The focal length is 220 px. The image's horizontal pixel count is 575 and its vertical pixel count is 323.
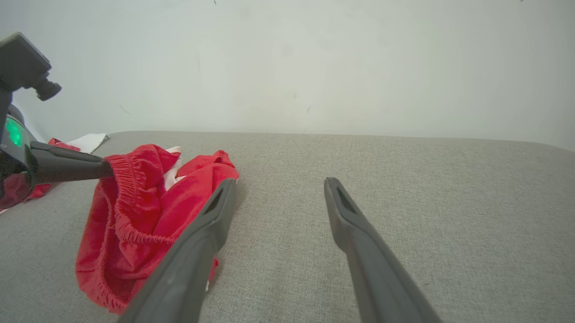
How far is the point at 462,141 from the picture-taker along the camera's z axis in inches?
14.43

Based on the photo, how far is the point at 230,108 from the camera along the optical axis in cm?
58.0

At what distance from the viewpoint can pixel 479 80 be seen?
419 mm

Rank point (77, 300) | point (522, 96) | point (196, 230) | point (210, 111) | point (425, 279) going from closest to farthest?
point (196, 230)
point (425, 279)
point (77, 300)
point (522, 96)
point (210, 111)

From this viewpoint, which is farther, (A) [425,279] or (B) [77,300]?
(B) [77,300]

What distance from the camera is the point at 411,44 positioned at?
41.4cm

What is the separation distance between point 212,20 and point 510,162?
59.6 cm

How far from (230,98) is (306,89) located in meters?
0.198

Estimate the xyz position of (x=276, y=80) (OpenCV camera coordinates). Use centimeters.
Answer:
(-2.1, -18.8, 51.2)

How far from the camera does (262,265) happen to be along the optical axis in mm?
210

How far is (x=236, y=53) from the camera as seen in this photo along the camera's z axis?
497 millimetres

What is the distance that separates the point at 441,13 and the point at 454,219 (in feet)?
1.217

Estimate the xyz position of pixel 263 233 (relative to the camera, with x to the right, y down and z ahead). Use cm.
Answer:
(-2.3, 7.8, 23.7)

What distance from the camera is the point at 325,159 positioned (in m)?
0.341

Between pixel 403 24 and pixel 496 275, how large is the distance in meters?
0.418

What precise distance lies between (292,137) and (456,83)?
0.351 metres

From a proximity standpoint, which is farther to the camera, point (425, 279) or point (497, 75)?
point (497, 75)

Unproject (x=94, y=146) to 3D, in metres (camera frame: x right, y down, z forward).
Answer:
(-0.427, -0.032, 0.481)

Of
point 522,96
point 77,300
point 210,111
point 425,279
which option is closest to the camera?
point 425,279

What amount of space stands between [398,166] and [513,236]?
0.140m

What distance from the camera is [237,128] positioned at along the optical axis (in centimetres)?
61.1

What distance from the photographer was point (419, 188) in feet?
0.891

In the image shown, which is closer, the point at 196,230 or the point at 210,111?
the point at 196,230
